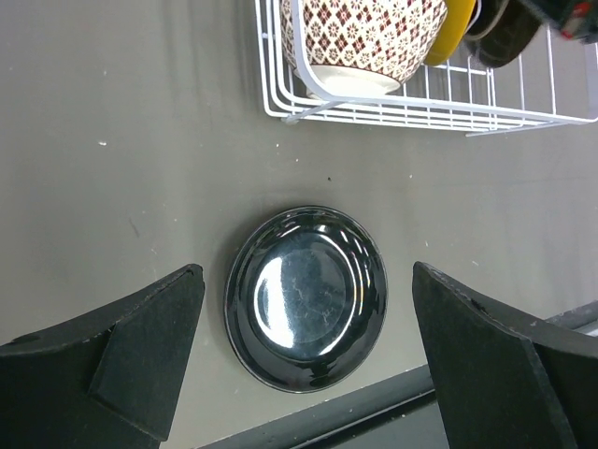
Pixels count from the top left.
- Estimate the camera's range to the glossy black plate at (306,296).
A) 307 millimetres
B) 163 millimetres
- A
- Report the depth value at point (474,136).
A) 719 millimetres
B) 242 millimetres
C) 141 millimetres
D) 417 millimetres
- D
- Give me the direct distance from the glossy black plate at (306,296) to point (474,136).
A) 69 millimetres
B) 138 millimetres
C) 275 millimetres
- C
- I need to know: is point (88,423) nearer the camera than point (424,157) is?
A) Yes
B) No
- A
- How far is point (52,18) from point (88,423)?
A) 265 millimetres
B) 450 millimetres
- A
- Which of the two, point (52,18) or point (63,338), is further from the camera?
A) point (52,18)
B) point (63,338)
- A
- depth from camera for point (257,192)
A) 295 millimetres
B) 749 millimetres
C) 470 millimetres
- A
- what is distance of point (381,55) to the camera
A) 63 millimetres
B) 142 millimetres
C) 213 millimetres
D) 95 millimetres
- C
